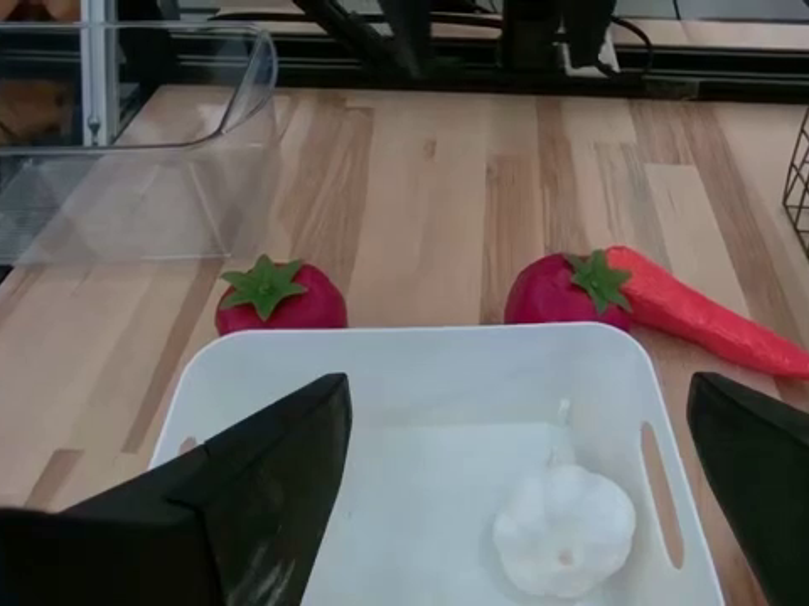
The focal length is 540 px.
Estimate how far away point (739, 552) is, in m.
0.26
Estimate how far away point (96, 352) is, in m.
0.33
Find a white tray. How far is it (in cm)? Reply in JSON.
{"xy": [432, 361], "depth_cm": 26.2}
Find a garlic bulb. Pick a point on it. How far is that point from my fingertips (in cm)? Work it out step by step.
Where the fingertips would meet: pixel (521, 398), depth ≈ 10.9 cm
Garlic bulb: pixel (565, 526), depth ≈ 21.5 cm
Forward = object depth - fingertip depth = 21.5 - 10.9 = 10.6 cm
Right of the fingertips ≈ 2.8 cm
Down from the fingertips ≈ 6.9 cm
Total distance = √(forward² + right² + down²) = √(10.6² + 2.8² + 6.9²) = 13.0 cm
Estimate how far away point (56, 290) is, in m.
0.36
